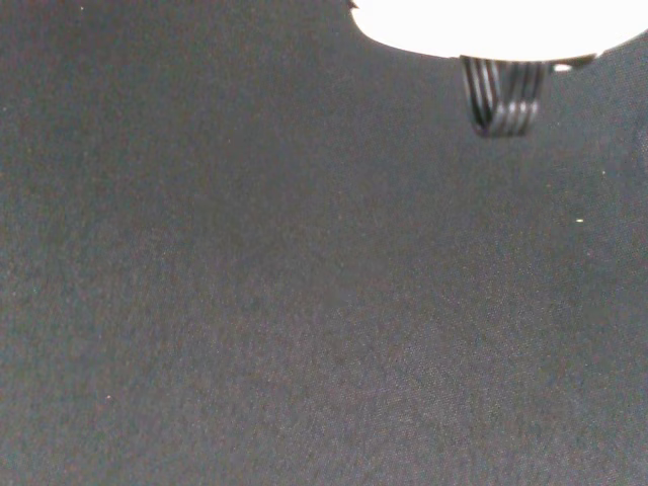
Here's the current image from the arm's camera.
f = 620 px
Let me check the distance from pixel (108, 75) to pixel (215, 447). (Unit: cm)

13.6cm

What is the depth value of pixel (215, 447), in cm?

22.2cm

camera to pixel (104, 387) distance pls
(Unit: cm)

22.2cm

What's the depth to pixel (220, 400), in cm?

22.1cm

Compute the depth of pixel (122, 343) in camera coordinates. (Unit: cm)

22.1cm

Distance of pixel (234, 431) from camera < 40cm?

yep

